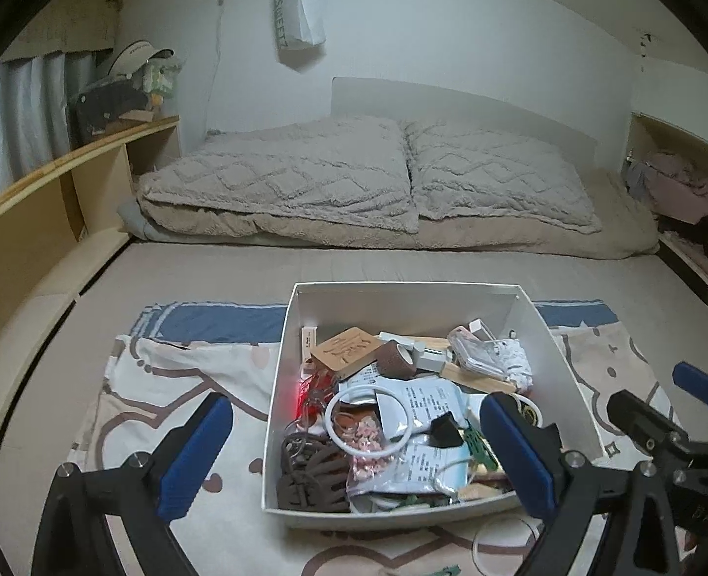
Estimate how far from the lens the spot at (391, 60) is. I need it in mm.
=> 789mm
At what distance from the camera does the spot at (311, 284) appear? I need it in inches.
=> 14.2in
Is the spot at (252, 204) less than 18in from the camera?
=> no
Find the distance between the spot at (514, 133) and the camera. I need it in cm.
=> 85.5cm
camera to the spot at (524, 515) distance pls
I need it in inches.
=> 8.6in
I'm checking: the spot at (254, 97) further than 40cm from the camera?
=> yes
